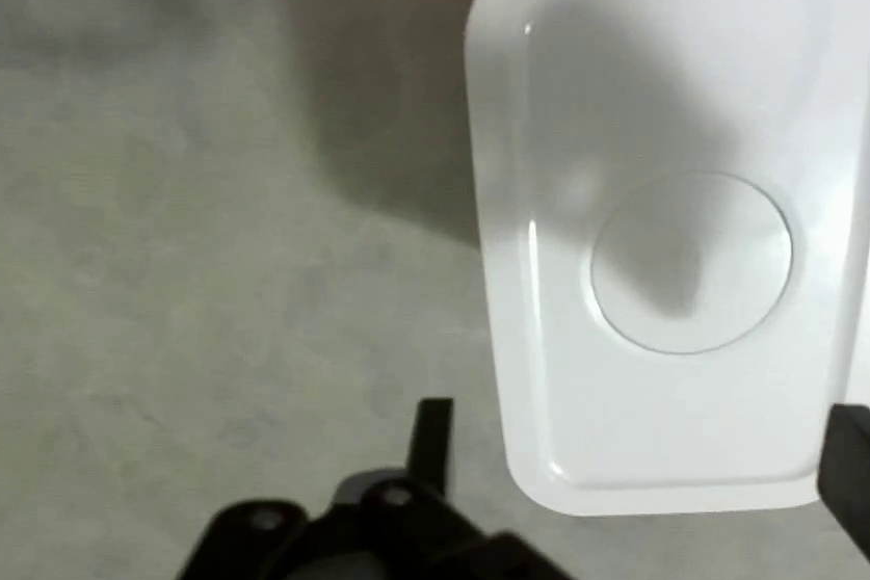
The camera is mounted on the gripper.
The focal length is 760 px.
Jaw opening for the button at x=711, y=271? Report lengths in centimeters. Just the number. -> 5.1
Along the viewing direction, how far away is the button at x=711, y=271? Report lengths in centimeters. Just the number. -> 19.7
